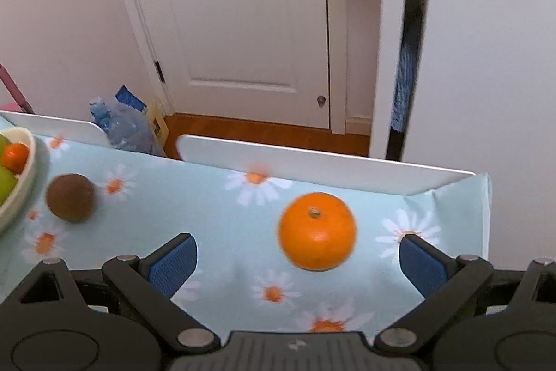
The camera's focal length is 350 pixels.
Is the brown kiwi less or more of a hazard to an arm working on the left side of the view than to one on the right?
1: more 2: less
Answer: 1
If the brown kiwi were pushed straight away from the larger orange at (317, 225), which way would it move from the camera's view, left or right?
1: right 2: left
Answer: 2
